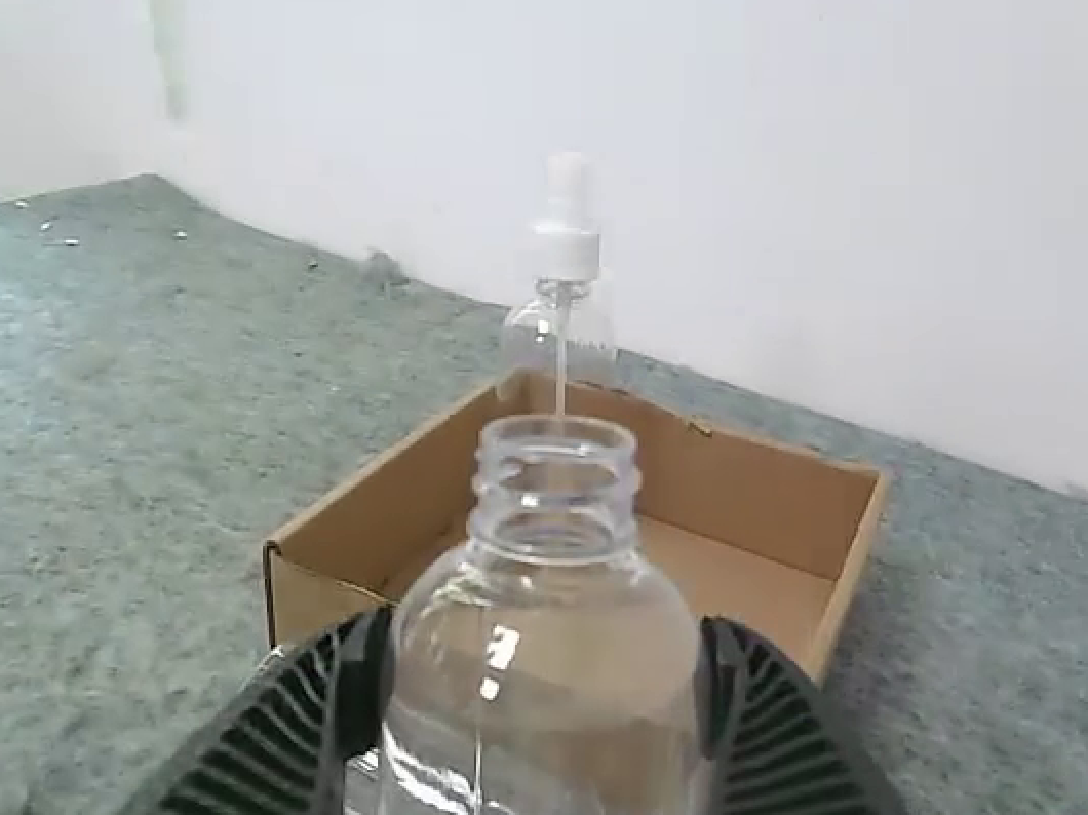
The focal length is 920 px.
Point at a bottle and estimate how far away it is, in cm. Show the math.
Position in the image: (540, 777)
Edges: (386, 677), (696, 677)
Apparent span = 696 − 386 = 310 px
True span ≈ 3.9 cm
Depth = focal length × true span ÷ apparent span = 920 × 3.9 ÷ 310 = 11.6 cm
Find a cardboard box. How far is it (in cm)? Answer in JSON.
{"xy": [758, 524], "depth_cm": 35.8}
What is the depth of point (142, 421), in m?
0.419
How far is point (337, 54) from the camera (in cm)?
55.9
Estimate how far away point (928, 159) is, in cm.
41.0
